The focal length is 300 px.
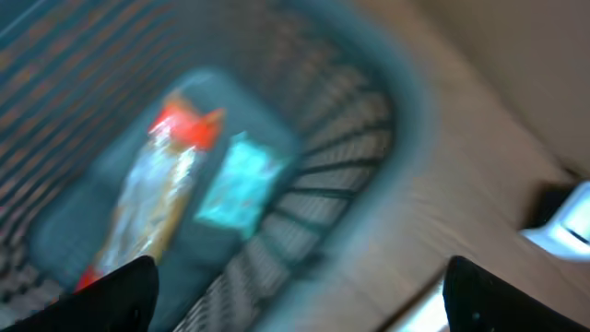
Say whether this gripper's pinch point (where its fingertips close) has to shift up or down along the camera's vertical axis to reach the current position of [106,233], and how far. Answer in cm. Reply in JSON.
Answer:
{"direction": "down", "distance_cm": 5.7}

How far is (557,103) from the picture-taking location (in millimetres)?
515

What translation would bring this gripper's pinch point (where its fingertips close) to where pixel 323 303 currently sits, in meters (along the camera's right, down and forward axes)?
(0.044, 0.185, 0.381)

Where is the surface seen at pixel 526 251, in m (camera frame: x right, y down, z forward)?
(0.433, 0.158, 0.555)

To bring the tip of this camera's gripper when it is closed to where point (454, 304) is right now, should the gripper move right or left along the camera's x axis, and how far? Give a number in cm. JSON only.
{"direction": "right", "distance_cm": 4.3}

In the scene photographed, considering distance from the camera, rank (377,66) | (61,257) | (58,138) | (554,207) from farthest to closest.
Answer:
(554,207)
(61,257)
(58,138)
(377,66)

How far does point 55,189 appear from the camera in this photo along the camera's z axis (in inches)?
15.70

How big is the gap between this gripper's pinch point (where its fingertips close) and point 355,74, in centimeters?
21.3

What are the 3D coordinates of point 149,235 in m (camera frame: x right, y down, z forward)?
(-0.197, 0.093, 0.403)

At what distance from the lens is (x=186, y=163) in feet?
1.39

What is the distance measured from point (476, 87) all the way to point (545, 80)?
10.5 cm

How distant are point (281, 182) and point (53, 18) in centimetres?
31.0

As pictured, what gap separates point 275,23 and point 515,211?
561mm

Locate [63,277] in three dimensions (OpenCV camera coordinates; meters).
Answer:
(-0.311, 0.147, 0.396)

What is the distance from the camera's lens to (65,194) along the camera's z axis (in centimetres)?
40.5

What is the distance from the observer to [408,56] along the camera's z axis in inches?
21.98

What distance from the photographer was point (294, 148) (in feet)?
1.51

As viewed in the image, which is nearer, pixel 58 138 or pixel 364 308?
pixel 58 138

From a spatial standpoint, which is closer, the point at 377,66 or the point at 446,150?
the point at 377,66

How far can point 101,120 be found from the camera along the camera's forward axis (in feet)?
1.28

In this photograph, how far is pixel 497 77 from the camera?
56.1 cm

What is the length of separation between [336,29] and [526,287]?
23.63 inches

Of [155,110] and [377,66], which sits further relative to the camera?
[155,110]

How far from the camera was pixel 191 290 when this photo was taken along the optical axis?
0.42 meters

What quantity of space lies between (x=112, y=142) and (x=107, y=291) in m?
0.42

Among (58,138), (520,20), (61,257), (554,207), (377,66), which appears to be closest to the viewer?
(377,66)

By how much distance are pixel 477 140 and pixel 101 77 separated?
611 mm
